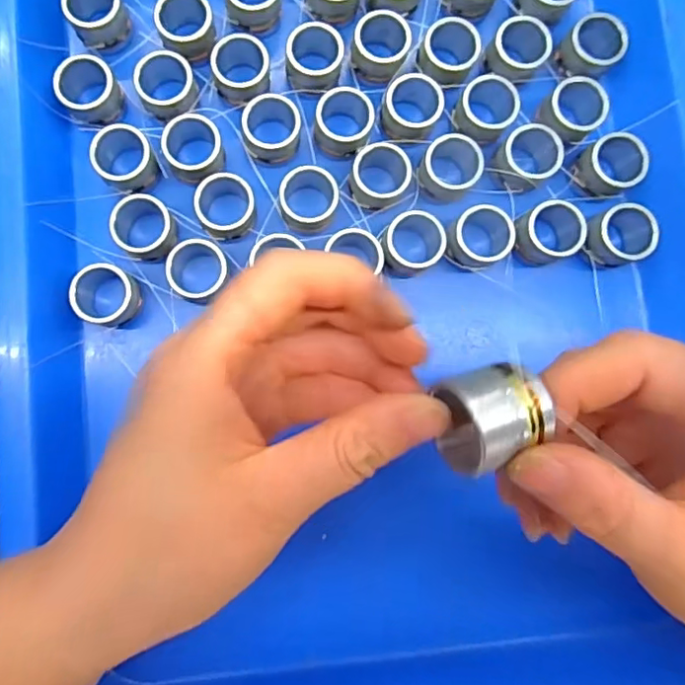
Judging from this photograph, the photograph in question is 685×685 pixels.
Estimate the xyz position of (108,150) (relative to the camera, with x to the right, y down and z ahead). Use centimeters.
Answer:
(-10.4, -8.6, 25.0)

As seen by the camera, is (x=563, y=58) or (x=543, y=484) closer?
(x=543, y=484)

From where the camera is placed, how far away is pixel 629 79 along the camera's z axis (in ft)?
0.887

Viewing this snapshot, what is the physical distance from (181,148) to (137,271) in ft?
0.198

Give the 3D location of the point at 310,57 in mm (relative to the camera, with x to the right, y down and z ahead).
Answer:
(-15, -133, 263)

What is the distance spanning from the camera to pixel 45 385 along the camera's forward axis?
226mm

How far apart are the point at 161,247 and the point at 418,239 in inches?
4.44

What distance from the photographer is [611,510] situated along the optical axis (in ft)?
0.495

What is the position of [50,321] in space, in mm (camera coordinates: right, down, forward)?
(-119, -9, 231)

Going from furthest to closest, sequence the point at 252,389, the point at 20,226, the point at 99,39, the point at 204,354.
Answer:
the point at 99,39
the point at 20,226
the point at 252,389
the point at 204,354

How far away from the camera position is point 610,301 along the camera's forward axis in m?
0.271

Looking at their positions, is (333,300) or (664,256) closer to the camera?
(333,300)

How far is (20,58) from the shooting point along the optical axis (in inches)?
8.90

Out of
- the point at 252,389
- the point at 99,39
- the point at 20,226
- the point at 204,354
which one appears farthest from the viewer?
the point at 99,39

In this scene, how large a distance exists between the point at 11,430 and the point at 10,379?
1.9 centimetres

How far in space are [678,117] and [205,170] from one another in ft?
0.659

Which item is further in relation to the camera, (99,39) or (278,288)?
(99,39)

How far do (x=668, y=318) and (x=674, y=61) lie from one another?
0.110m

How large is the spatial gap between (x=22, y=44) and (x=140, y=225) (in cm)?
8.7

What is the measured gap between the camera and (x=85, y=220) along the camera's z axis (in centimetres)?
25.3

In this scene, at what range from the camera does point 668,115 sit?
25.3 cm

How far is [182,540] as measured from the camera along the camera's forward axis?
0.141 metres

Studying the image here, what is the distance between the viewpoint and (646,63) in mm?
262
